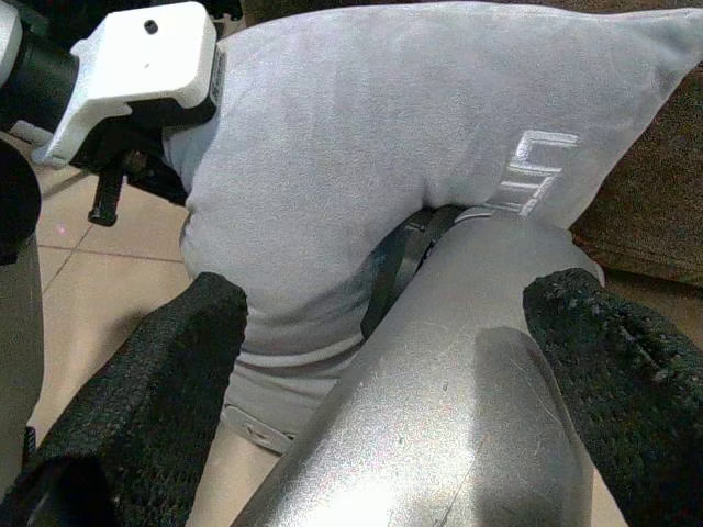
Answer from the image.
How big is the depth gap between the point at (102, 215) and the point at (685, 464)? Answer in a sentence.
The range offset of the point at (102, 215) beyond the point at (685, 464) is 17.4 cm.
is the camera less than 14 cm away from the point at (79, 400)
Yes.
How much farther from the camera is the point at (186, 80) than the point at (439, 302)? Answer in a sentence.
The point at (186, 80) is farther from the camera than the point at (439, 302) by 4.9 cm.
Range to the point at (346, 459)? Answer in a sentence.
The z-distance from the camera to the point at (346, 459) is 9.4 cm.
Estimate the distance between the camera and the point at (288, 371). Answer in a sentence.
The point at (288, 371) is at a depth of 29.3 cm.
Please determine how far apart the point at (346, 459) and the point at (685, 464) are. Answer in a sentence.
The Euclidean distance from the point at (346, 459) to the point at (685, 464) measures 5.9 cm.
